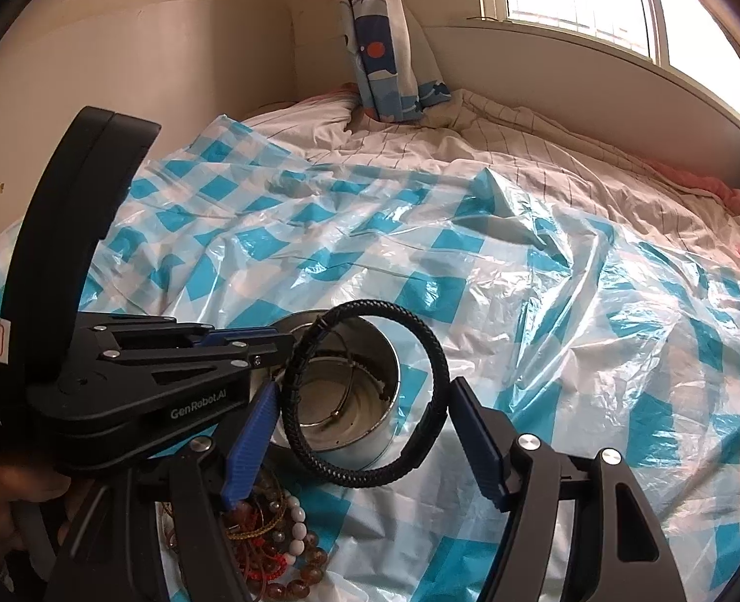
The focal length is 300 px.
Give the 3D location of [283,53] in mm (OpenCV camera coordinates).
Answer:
(-335, -988, 865)

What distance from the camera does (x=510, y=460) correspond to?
0.067 metres

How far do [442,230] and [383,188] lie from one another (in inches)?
6.47

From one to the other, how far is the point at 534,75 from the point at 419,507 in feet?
3.480

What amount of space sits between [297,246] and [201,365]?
27.2cm

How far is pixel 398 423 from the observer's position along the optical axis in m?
0.181

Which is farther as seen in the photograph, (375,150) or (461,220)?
(375,150)

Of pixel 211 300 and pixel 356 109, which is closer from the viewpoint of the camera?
pixel 211 300

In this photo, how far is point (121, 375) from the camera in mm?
61

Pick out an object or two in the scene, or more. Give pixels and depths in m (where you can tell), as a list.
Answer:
- black braided bracelet (436, 357)
- tin (363, 441): 0.133 m

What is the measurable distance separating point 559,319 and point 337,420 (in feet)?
0.634

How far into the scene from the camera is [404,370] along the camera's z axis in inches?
8.43

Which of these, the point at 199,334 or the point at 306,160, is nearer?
the point at 199,334

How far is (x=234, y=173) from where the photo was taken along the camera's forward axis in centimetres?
50.6

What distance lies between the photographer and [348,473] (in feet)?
0.364

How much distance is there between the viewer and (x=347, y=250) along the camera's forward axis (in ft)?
1.088

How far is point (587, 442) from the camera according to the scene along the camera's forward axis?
5.23 inches

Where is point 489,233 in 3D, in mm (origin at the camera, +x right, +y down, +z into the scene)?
(155, -88, 364)
